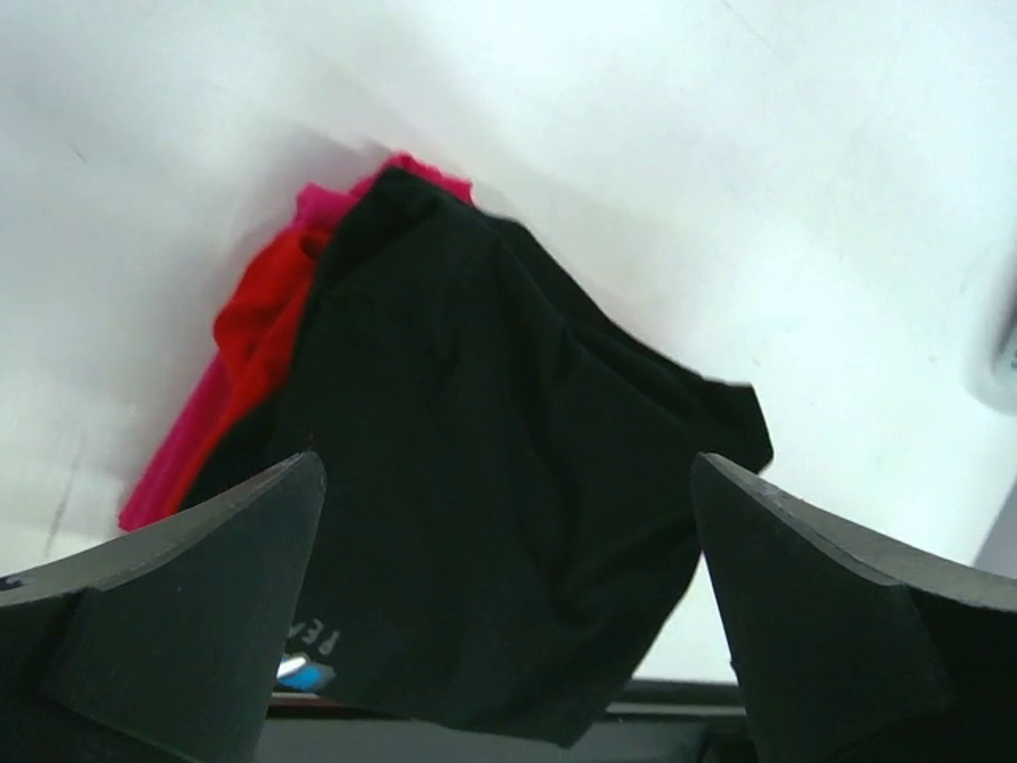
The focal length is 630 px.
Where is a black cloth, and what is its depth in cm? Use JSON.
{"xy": [506, 547], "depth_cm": 28.9}
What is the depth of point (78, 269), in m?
0.253
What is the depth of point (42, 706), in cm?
6.2
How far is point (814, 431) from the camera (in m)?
0.515
